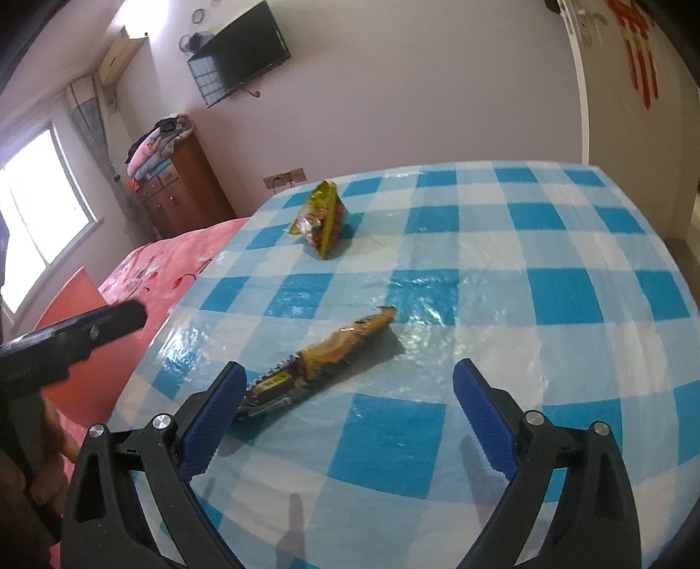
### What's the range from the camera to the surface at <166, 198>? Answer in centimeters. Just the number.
174.4

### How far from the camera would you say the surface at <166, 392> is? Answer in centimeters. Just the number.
20.8

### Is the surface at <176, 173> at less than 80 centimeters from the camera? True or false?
false

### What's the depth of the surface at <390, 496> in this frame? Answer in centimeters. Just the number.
10.8

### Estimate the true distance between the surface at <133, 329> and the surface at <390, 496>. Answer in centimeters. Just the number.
16.4

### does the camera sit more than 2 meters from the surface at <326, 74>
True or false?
false

